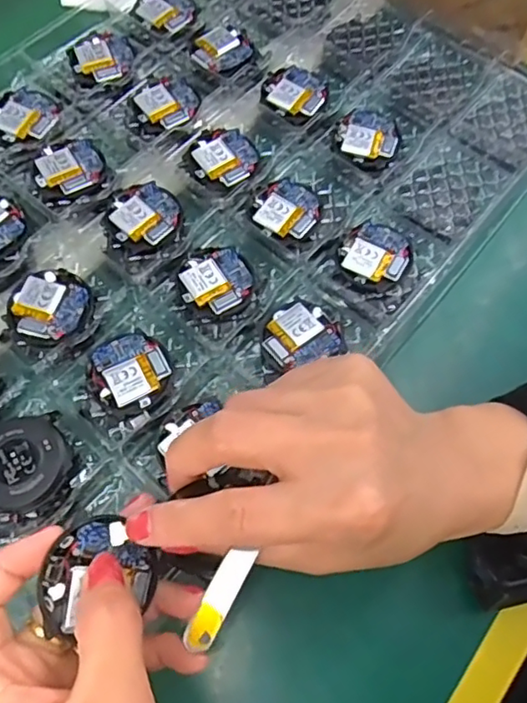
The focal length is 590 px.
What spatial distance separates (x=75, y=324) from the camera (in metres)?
0.308

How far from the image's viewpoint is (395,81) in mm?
391

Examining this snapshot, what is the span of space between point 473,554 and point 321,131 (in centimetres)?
25.9

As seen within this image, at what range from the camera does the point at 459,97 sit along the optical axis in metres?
0.384

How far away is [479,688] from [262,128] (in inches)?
12.92

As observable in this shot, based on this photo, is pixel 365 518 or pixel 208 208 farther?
pixel 208 208

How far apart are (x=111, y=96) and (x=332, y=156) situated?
149 millimetres

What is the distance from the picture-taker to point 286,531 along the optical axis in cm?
18.5

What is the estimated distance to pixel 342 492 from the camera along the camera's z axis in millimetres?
184

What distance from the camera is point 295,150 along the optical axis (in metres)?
0.366

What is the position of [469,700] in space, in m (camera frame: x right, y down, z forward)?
(0.093, 0.157, 0.262)

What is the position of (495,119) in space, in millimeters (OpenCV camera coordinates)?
(149, -148, 378)

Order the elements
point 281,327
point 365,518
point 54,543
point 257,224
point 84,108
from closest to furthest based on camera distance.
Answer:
1. point 365,518
2. point 54,543
3. point 281,327
4. point 257,224
5. point 84,108

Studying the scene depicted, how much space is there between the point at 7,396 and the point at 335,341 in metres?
0.169

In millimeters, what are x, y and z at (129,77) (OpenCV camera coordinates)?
(-87, -178, 386)

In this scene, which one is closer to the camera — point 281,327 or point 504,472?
point 504,472

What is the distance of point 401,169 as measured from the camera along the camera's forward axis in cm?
36.0

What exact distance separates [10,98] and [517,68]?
33.5 centimetres

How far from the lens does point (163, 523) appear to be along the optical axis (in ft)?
0.650

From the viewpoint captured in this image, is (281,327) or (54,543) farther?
(281,327)

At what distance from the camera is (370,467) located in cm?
18.7

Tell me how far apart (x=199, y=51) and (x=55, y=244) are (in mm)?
166

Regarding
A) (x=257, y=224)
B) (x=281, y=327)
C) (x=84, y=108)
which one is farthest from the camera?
(x=84, y=108)
